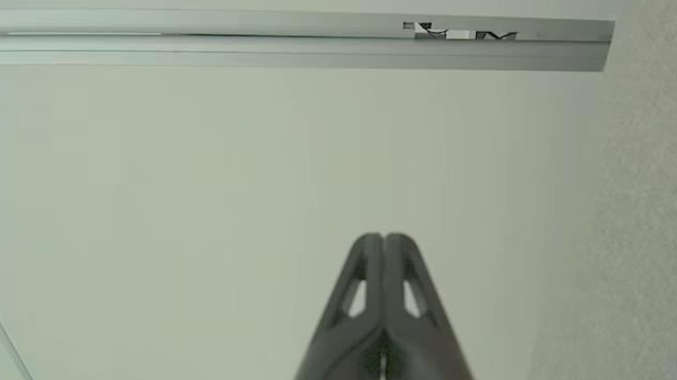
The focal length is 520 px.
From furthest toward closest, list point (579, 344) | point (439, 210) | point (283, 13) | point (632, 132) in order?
point (439, 210), point (283, 13), point (579, 344), point (632, 132)

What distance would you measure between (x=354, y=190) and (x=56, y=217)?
467 millimetres

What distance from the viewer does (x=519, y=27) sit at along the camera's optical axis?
61.8cm

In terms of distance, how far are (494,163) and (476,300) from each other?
266 mm

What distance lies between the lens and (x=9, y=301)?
95.4 centimetres

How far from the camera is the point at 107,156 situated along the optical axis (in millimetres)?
773

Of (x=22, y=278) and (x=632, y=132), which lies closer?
(x=632, y=132)

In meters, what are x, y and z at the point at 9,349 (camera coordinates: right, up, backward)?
(-0.636, -0.310, -1.036)

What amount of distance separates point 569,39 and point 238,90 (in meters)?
0.421

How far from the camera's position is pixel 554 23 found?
24.05 inches

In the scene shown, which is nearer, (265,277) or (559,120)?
(559,120)

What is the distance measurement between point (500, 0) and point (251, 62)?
0.313m

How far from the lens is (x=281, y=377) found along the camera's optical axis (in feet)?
3.293

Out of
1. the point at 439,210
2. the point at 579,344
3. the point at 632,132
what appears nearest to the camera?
the point at 632,132

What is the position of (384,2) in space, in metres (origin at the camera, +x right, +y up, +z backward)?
(0.055, 0.221, -0.621)

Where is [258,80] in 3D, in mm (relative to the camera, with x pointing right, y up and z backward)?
(-101, 141, -687)

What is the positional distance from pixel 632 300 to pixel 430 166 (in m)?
0.465

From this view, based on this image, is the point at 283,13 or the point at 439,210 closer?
the point at 283,13

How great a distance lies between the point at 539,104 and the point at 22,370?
3.572ft

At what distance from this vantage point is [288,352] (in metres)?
0.961

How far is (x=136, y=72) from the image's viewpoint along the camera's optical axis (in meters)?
0.700

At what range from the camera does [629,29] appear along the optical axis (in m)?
0.306

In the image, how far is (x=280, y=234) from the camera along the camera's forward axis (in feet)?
2.676
